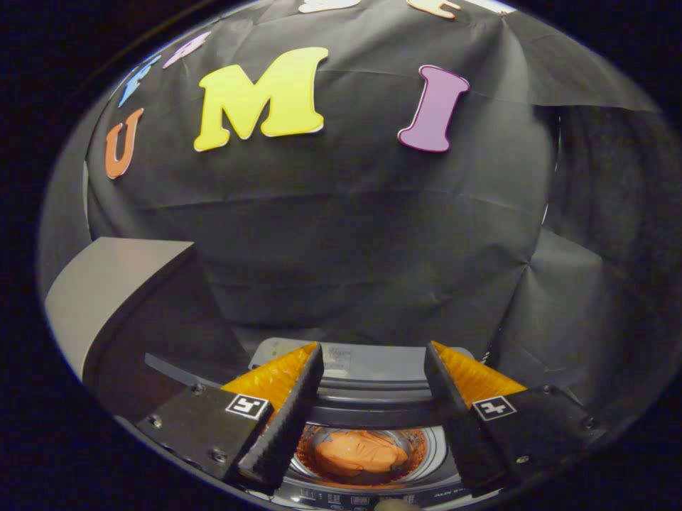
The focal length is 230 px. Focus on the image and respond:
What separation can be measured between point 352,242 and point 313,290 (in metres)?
0.22

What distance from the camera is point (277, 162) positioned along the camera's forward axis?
47.4 cm

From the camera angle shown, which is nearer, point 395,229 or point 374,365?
point 374,365

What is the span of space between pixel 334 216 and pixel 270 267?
25.5 centimetres

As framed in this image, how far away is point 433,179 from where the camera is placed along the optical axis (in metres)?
0.47

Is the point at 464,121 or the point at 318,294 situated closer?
the point at 464,121

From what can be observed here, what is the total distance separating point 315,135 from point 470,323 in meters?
0.74

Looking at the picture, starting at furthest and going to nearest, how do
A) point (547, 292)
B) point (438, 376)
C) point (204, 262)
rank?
1. point (204, 262)
2. point (547, 292)
3. point (438, 376)

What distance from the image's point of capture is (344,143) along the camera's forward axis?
0.44 meters

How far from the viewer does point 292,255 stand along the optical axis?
2.008 feet

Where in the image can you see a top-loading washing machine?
(373,369)

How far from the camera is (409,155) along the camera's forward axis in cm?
45.0

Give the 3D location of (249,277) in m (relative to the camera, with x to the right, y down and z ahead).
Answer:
(-0.283, 0.074, 0.662)

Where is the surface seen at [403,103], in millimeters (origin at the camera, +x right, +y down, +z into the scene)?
(117, -383, 378)

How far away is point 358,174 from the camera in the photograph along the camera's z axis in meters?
0.48

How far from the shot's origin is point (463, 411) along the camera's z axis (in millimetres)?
60

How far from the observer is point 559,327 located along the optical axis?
34.7 cm

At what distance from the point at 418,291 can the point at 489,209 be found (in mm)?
336
